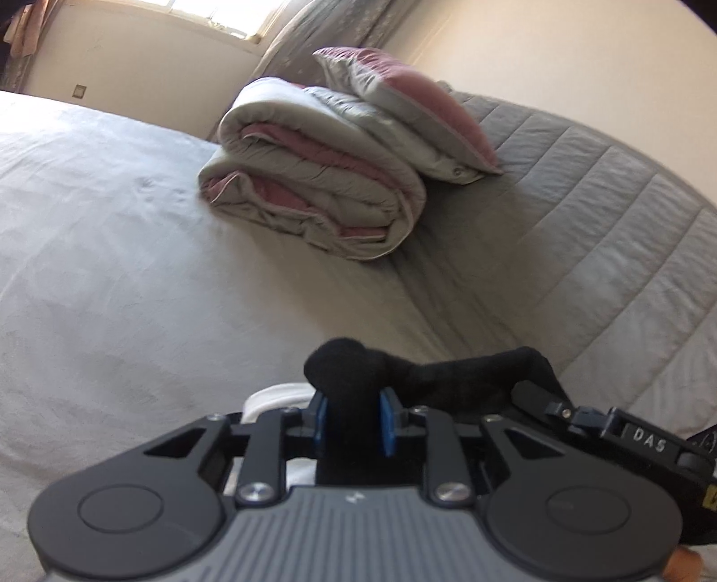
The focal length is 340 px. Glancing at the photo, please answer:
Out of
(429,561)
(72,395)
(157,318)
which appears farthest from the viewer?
(157,318)

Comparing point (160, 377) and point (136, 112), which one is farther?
point (136, 112)

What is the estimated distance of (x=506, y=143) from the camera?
78.2 centimetres

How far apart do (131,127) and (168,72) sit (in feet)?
3.853

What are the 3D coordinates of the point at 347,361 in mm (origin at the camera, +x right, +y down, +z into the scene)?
(-3, 20, 149)

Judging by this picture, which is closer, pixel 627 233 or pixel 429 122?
pixel 627 233

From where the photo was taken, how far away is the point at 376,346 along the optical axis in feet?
1.794

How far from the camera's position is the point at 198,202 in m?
0.606

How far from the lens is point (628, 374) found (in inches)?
16.81

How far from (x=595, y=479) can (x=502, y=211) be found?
31.13 inches

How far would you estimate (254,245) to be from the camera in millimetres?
595

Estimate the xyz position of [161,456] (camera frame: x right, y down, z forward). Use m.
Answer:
(-0.050, 0.037, 0.071)

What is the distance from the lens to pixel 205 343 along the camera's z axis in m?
0.359

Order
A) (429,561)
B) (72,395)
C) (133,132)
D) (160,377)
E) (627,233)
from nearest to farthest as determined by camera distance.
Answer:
(429,561) → (72,395) → (160,377) → (627,233) → (133,132)

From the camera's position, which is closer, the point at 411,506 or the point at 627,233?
the point at 411,506

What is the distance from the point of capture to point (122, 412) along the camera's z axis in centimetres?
23.8

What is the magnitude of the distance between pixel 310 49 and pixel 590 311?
1986 mm

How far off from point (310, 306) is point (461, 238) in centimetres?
44.5

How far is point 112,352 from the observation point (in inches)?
10.77

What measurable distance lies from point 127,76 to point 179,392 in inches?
85.19

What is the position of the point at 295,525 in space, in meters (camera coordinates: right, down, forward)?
(-0.010, 0.037, 0.050)

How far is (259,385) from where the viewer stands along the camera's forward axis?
1.178 feet

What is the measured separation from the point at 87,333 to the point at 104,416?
3.97 inches
